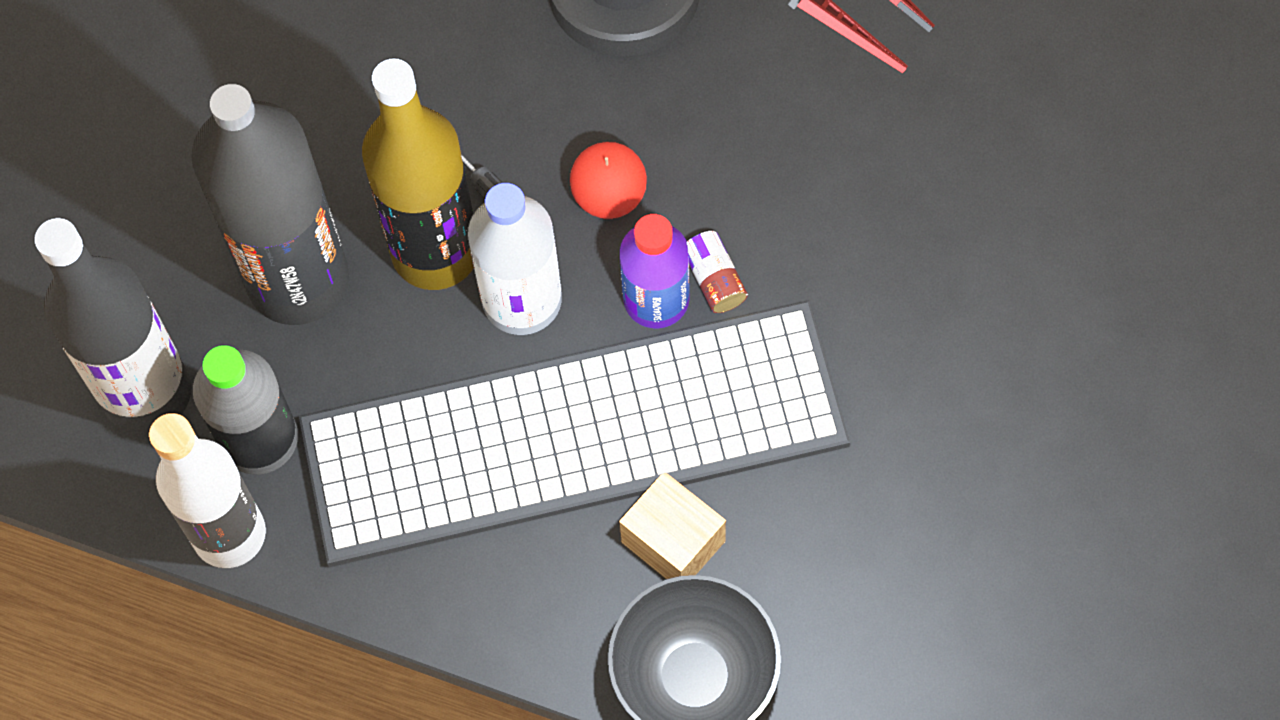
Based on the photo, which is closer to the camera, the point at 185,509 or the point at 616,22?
the point at 185,509

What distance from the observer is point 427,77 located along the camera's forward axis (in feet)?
6.925

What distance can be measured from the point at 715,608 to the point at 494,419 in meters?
0.242

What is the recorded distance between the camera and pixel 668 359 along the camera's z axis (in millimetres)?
1986

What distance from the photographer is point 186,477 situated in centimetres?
178.4

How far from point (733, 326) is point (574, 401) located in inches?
5.78

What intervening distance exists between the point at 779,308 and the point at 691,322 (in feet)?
0.246

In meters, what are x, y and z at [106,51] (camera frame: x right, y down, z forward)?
(-0.472, -0.273, 2.129)

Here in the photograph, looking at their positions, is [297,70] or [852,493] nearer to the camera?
[852,493]

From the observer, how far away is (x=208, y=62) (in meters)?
2.122

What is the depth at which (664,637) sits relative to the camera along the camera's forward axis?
1.906 metres

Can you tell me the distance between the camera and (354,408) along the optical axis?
1979mm

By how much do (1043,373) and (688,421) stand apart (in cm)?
29.8

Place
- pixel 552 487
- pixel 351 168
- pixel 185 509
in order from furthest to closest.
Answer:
pixel 351 168
pixel 552 487
pixel 185 509

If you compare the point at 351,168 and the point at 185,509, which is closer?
the point at 185,509

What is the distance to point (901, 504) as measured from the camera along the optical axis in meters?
1.951

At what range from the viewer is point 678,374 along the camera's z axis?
6.508 feet

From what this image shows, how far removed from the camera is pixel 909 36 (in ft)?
6.937

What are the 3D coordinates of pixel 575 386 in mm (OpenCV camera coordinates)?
(-53, 22, 1979)

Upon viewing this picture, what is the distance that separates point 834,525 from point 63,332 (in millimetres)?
626

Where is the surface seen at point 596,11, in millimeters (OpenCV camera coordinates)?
(-38, -303, 2092)

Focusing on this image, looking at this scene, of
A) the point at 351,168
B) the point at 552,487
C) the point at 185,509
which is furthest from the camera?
the point at 351,168

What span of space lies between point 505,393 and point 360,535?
0.547ft
